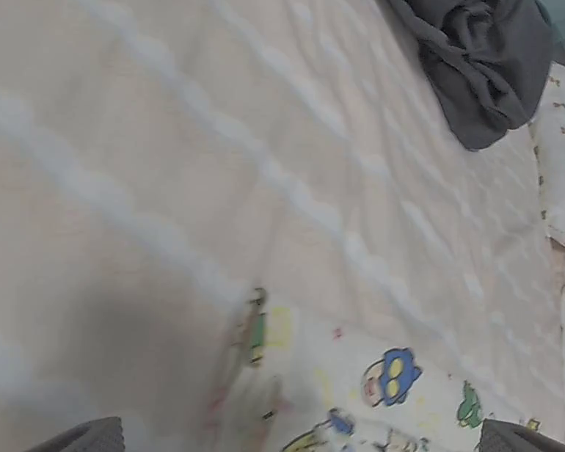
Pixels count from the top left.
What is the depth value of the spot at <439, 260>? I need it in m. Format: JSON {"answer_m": 0.327}
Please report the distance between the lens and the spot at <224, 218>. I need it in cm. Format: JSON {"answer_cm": 19.1}
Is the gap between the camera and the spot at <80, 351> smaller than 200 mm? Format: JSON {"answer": true}
